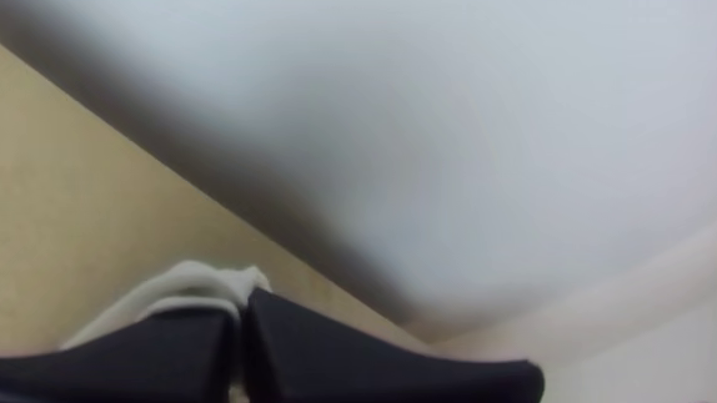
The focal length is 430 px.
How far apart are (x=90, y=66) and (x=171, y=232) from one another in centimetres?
28.9

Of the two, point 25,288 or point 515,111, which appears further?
point 515,111

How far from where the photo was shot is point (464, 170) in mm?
618

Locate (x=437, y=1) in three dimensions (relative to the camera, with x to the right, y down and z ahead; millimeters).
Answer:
(92, -200, 407)

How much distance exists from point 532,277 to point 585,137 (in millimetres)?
429

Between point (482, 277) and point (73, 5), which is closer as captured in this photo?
point (73, 5)

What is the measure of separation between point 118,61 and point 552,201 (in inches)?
27.19

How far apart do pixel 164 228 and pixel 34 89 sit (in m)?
0.125

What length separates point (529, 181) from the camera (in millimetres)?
651

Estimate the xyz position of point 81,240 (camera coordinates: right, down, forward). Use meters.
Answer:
(-0.148, 0.023, 0.198)

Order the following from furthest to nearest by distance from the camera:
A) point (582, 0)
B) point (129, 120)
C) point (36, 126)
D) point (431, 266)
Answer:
point (431, 266) > point (129, 120) > point (582, 0) > point (36, 126)

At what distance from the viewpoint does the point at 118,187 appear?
235mm

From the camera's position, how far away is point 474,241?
773 mm

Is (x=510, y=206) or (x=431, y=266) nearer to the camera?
(x=510, y=206)

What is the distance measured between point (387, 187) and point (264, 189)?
18.0cm

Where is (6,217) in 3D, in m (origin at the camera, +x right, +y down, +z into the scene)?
(-0.169, 0.010, 0.159)

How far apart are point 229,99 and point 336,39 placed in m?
0.146

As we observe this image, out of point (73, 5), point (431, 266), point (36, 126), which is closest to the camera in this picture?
point (36, 126)

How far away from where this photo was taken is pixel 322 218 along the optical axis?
2.223 ft

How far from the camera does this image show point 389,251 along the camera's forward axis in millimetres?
776

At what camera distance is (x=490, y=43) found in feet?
1.479

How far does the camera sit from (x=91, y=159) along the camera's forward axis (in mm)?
223

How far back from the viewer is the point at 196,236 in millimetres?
285
